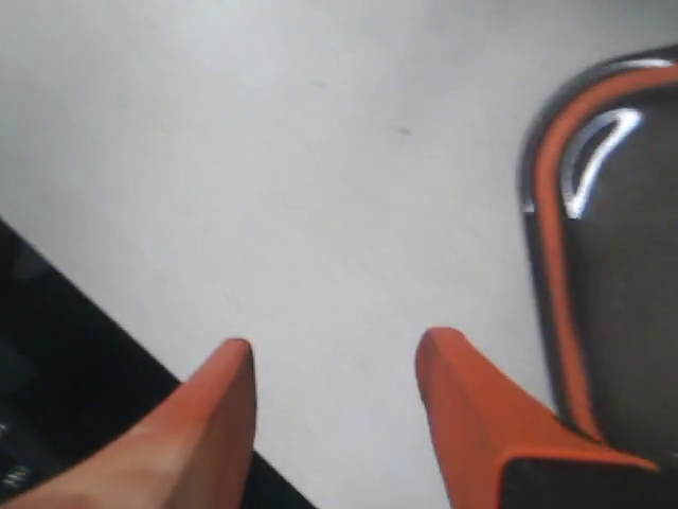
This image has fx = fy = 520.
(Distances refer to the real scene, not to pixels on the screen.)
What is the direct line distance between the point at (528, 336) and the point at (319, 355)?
roughly 8.9 centimeters
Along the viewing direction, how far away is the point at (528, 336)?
roughly 20.6 centimeters
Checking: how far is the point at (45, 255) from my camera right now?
roughly 27.3 centimeters
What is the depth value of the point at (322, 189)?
roughly 22.2 centimeters
